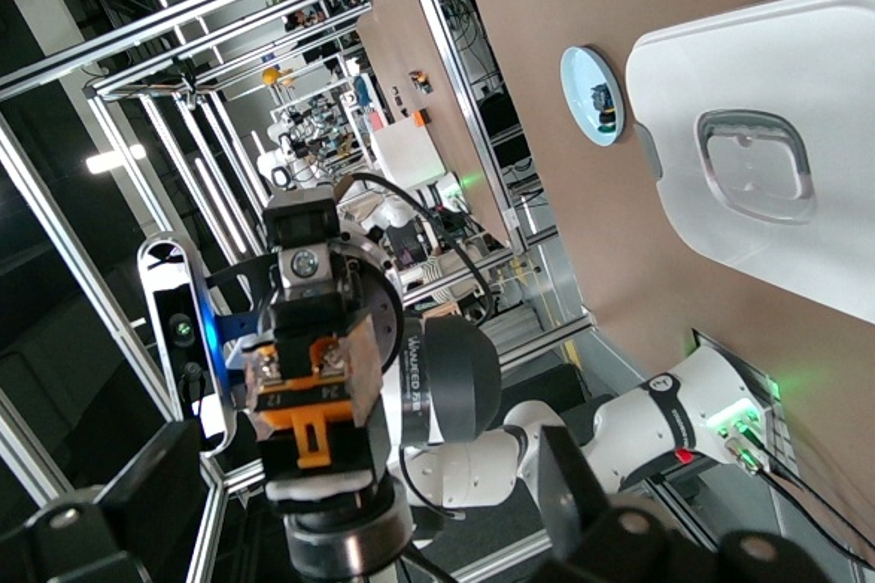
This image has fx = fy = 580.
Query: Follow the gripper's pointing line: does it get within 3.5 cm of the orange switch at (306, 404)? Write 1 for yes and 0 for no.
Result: 1
